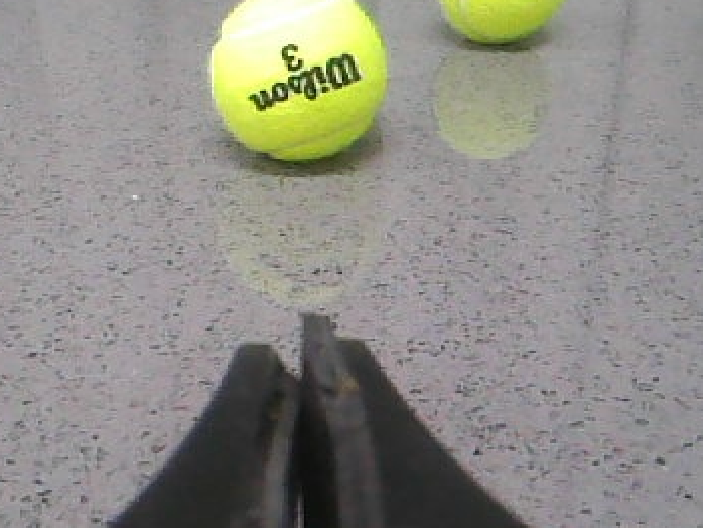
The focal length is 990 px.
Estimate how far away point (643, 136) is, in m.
0.41
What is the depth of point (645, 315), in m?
0.28
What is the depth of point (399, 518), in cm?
7.8
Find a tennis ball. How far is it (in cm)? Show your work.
Location: (301, 73)
Edges: (210, 72), (385, 72)
Apparent size = 385 − 210 = 175 px
Physical size ≈ 6.6 cm
Distance = focal length × physical size ÷ apparent size = 990 × 6.6 ÷ 175 = 37.3 cm
